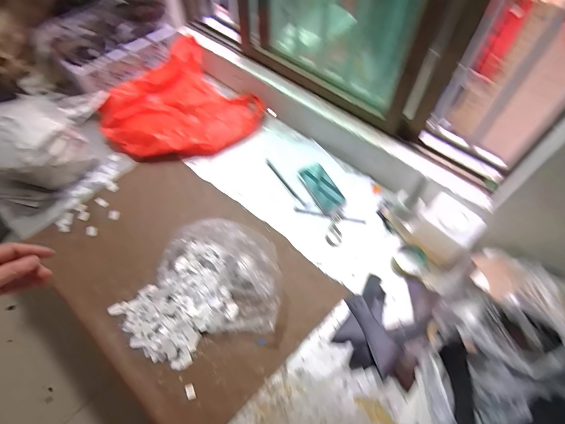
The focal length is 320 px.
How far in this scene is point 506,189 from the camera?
0.71 metres

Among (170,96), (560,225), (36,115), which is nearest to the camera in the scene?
(560,225)

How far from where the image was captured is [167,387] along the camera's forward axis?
2.152 feet

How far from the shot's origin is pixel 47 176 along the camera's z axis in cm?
89.4

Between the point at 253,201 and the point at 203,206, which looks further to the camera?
the point at 253,201

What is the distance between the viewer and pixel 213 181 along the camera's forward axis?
40.05 inches

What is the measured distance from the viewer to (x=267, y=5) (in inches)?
38.40

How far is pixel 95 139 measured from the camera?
101.1 centimetres

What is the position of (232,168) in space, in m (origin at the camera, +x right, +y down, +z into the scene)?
(-0.156, -0.136, 1.006)

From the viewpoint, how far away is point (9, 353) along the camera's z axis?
4.427 feet

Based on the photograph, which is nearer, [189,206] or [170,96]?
[189,206]

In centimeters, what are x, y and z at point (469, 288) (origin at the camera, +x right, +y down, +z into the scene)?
(39.8, 16.3, 67.9)

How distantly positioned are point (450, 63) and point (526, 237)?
16.70 inches

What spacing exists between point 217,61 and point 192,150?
1.118 feet

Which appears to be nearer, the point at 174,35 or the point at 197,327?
the point at 197,327

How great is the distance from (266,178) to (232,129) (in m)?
0.21

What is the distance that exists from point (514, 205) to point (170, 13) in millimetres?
1220

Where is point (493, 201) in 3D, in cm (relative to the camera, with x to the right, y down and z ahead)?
(48.8, -2.4, 73.8)

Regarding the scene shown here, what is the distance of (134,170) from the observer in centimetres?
95.0

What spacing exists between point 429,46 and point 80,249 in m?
0.94

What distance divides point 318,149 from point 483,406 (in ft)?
2.41

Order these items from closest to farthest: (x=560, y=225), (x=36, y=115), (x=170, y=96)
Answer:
(x=560, y=225), (x=36, y=115), (x=170, y=96)

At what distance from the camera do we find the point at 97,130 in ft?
3.34
